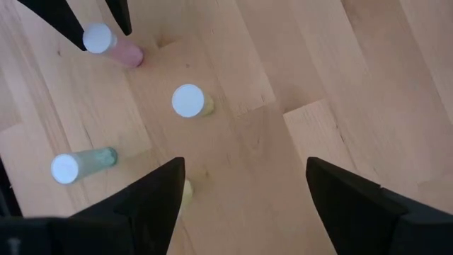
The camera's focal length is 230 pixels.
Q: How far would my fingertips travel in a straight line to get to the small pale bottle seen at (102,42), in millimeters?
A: 165
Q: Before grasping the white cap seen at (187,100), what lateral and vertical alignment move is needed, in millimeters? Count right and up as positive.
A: -40, +11
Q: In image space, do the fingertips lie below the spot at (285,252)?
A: no
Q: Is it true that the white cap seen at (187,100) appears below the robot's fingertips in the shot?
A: no
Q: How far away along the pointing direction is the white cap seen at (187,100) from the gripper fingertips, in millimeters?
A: 81
